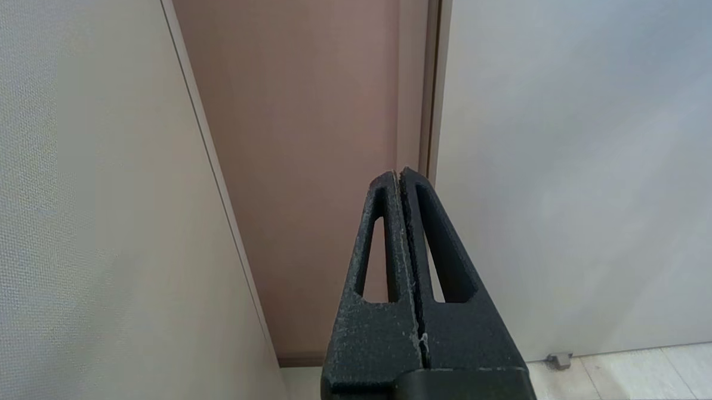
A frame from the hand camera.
In camera coordinates, the point at (x=709, y=107) has a depth of 506 millimeters.
The point at (x=264, y=226) is farther from the camera than the point at (x=519, y=114) by 175 millimeters.
In this image, the depth of the point at (x=582, y=136) is roughly 522 millimeters.
